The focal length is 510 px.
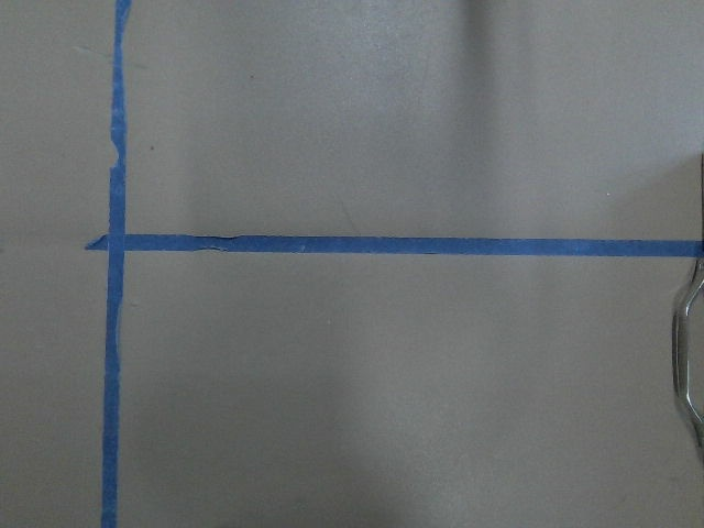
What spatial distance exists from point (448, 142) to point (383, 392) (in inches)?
6.16

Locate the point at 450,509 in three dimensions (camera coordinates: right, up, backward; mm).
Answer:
(59, -149, -307)

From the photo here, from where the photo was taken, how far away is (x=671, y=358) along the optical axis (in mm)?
306

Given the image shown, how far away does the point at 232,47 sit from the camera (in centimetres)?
31.1

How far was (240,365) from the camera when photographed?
30.9 cm

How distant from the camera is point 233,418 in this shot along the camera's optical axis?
30.9cm

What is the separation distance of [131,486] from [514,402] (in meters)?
0.238

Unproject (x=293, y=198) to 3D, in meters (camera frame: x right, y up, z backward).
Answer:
(-0.037, 0.039, -0.310)

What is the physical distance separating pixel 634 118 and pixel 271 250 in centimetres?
23.4

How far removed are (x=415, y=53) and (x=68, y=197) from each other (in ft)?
0.752

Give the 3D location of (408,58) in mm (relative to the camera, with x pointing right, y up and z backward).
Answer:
(34, 124, -310)

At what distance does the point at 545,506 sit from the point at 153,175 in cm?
31.1

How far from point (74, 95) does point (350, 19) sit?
0.176 meters

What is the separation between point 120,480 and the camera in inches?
12.18

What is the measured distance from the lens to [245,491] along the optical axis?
0.308 m

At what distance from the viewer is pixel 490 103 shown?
309 millimetres

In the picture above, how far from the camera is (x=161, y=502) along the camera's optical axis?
30.9 centimetres

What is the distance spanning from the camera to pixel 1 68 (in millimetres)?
312
